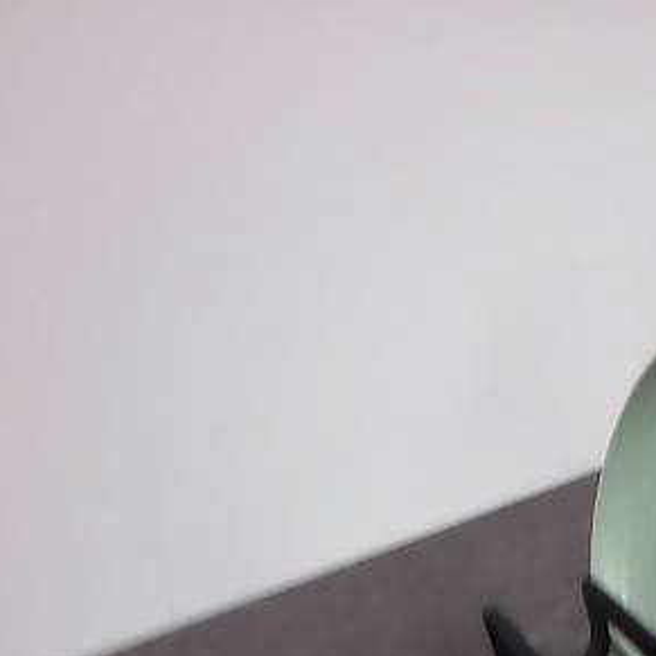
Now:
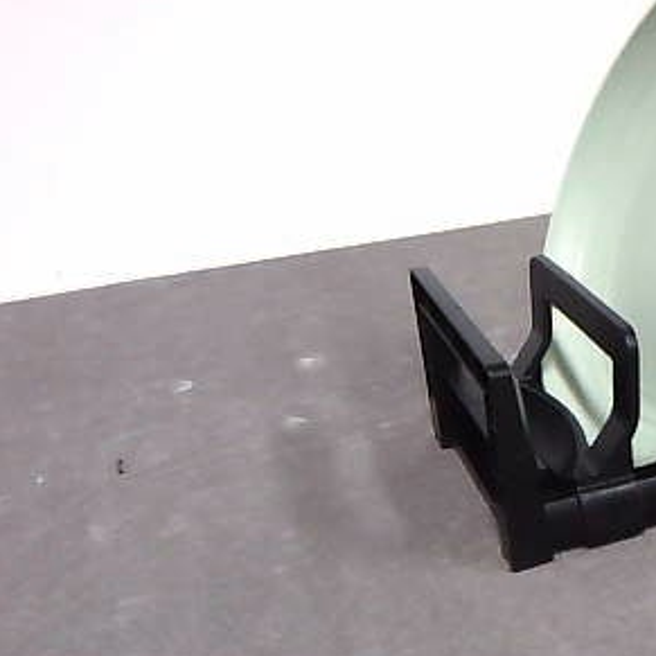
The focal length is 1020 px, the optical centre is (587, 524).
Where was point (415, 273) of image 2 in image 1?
[488, 616]
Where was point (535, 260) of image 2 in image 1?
[586, 584]
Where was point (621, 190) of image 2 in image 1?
[650, 503]
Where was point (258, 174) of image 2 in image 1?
[333, 495]
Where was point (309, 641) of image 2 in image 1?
out of view
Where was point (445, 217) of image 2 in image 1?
[498, 496]
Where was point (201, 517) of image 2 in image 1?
out of view
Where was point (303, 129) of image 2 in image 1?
[367, 451]
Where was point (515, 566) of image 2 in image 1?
out of view
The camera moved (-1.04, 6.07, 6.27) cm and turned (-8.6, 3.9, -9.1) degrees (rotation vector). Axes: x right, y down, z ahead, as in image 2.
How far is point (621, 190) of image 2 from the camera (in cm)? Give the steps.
Match in image 1: (650, 503)
Lens distortion: small
Without the rotation = (650, 503) rotated by (8.6, -3.9, 9.1) degrees = (596, 354)
Shift in y = 354 - 190 = 164 px
Pixels from centre = 354 - 524 = -170 px
Depth = (focal length * move down - pixels from centre * move ahead) / shift = (1020 * 6.07 - (-170) * 6.27) / 164 = (6191.4 - (-1065.9)) / 164 = 7257.3 / 164 = 44.3 cm
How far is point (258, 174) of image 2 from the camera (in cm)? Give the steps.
Match in image 1: (333, 495)
Lens distortion: small
Without the rotation = (333, 495) rotated by (8.6, -3.9, 9.1) degrees = (273, 291)
Shift in y = 291 - 174 = 117 px
Pixels from centre = 291 - 524 = -233 px
Depth = (focal length * move down - pixels from centre * move ahead) / shift = (1020 * 6.07 - (-233) * 6.27) / 117 = (6191.4 - (-1460.91)) / 117 = 7652.31 / 117 = 65.4 cm
